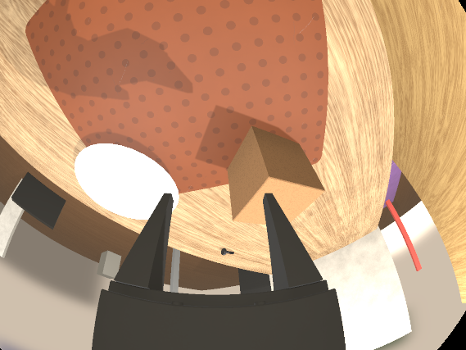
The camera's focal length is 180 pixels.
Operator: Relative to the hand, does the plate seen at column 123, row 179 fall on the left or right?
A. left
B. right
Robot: A
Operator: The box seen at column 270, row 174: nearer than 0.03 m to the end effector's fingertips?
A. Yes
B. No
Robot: B
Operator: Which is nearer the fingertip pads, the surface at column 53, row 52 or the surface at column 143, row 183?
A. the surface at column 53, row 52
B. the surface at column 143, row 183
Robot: B
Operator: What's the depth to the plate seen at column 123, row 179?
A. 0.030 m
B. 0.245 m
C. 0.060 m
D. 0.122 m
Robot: B
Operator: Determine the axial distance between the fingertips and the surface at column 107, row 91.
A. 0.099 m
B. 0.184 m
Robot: A
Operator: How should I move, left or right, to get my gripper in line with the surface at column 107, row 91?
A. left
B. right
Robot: A
